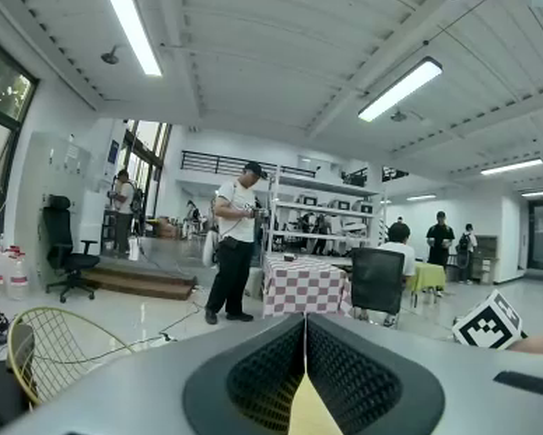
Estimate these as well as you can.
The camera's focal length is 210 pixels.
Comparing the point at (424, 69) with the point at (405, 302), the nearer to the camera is the point at (424, 69).
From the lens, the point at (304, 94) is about 8.9 ft away.
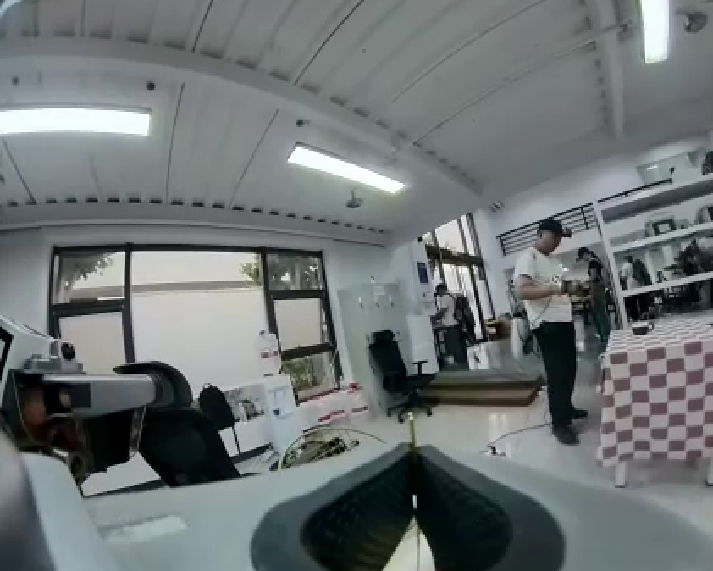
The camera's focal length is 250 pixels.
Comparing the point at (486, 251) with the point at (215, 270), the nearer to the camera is the point at (215, 270).
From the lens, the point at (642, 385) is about 2.1 ft away.
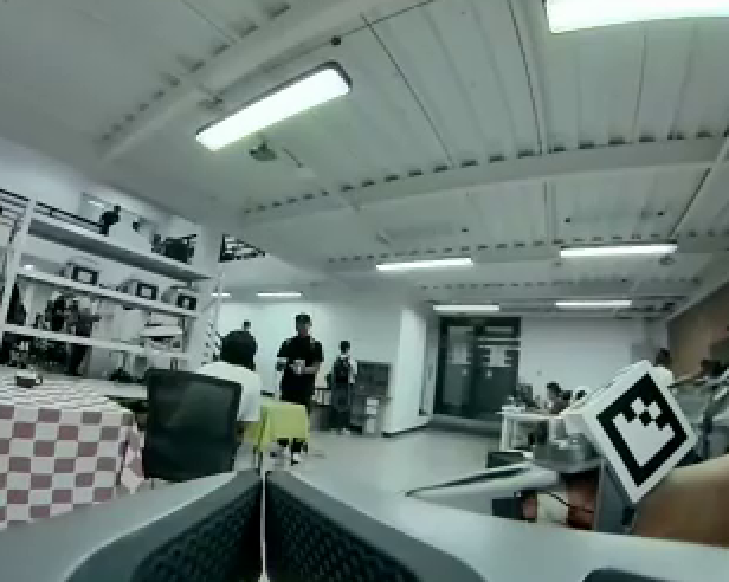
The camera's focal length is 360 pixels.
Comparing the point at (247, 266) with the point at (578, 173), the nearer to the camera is the point at (578, 173).
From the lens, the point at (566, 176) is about 9.6 ft away.
